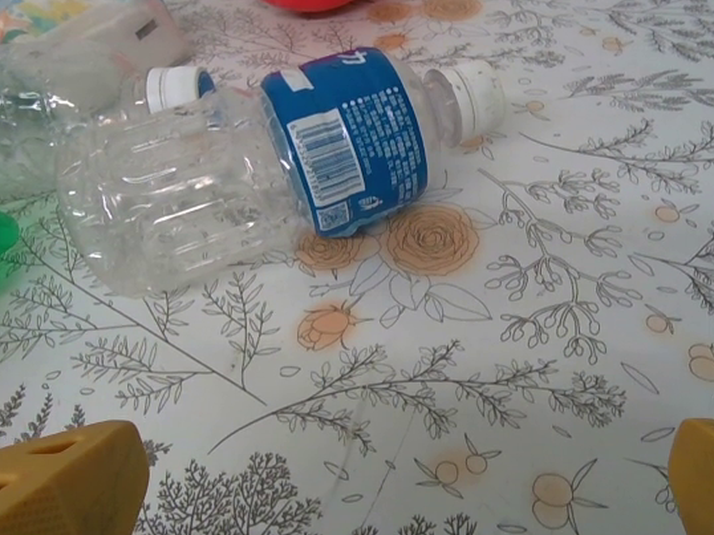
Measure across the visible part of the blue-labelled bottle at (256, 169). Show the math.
True span ~ 16.5 cm
Edges: (69, 227), (503, 95)
Span in pixels = sqrt((503 - 69)**2 + (227 - 95)**2) = 454 px
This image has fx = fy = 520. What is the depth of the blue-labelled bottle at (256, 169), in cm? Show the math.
Distance from the camera = focal length * true span / span in pixels = 520 * 16.5 / 454 = 18.9 cm
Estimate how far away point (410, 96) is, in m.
0.18
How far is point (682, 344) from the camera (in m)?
0.17
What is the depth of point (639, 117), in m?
0.25
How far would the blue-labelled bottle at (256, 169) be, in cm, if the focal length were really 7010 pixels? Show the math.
Distance from the camera = focal length * true span / span in pixels = 7010 * 16.5 / 454 = 254.8 cm
